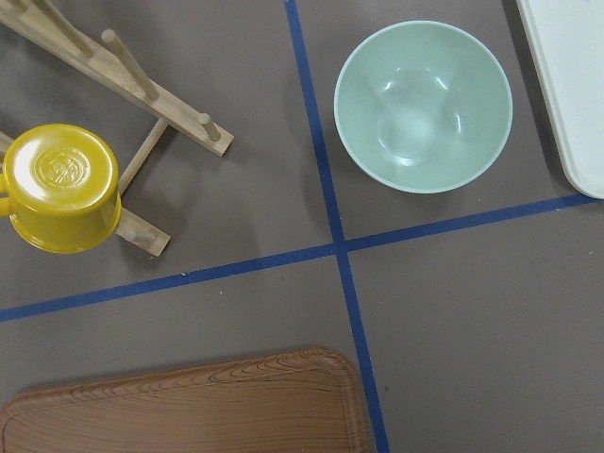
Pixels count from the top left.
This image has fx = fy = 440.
Q: Any idea how far the bowl near x=424, y=106 is from the wooden rack near x=159, y=94 in m? Just the number.
A: 0.220
Q: How wide is the bowl near x=424, y=106 from the gripper's point of view in m? Just the number.
A: 0.133
Q: What's the distance from my viewpoint to the yellow cup near x=59, y=187 in m? Just the number.
A: 0.276
